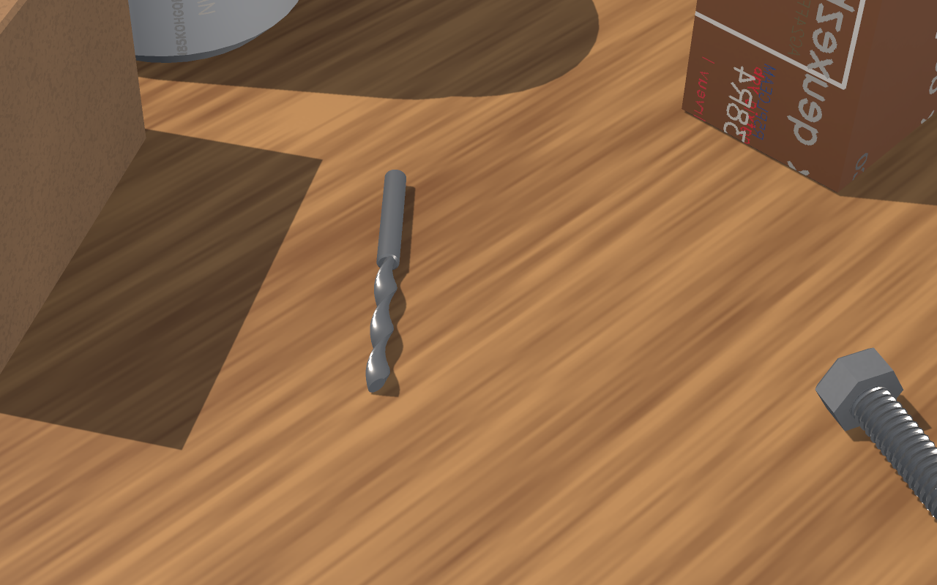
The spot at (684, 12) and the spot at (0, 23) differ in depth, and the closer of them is the spot at (0, 23).
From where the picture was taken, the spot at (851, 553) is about 28 cm away.
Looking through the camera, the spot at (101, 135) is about 32 cm away.
